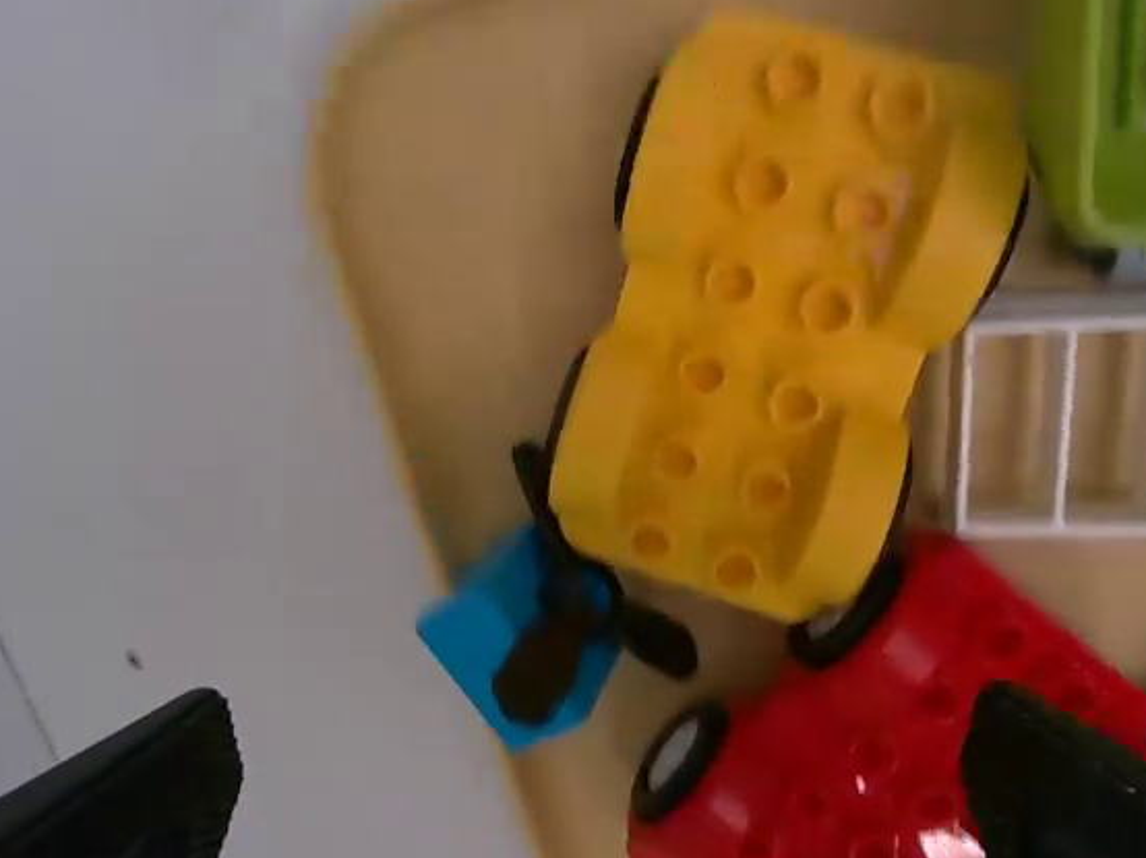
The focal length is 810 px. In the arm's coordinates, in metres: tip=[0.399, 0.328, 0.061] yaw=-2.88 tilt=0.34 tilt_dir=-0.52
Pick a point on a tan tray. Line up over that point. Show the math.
Tan tray: pixel (478, 110)
Going straight down, the gripper lands at: (676, 559)
Offset right in the picture: about -0.042 m
Offset up in the picture: about 0.082 m
Picture right, in the arm's axes = (cos(yaw), sin(yaw)) = (cos(-2.88), sin(-2.88)) = (-0.966, -0.259)
Picture up, in the arm's axes = (-sin(yaw), cos(yaw)) = (0.259, -0.966)
Move = offset right * picture right + offset up * picture up = -0.042 * (-0.966, -0.259) + 0.082 * (0.259, -0.966) = (0.062, -0.068) m
New position = tip + move = (0.399, 0.328) + (0.062, -0.068) = (0.461, 0.260) m
Distance to move = sqrt(0.062^2 + (-0.068)^2) = 0.092 m
Lined up to begin with (within 0.02 m)? 0.092 >= 0.02, so no
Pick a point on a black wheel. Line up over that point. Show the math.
Black wheel: pixel (679, 755)
Going straight down, the gripper lands at: (676, 559)
Offset right in the picture: about 0.000 m
Offset up in the picture: about -0.046 m
Picture right, in the arm's axes = (cos(yaw), sin(yaw)) = (cos(-2.88), sin(-2.88)) = (-0.966, -0.259)
Picture up, in the arm's axes = (-sin(yaw), cos(yaw)) = (0.259, -0.966)
Move = offset right * picture right + offset up * picture up = 0.000 * (-0.966, -0.259) + (-0.046) * (0.259, -0.966) = (-0.012, 0.044) m
New position = tip + move = (0.399, 0.328) + (-0.012, 0.044) = (0.387, 0.372) m
Distance to move = sqrt((-0.012)^2 + 0.044^2) = 0.046 m
Lined up to begin with (within 0.02 m)? 0.046 >= 0.02, so no
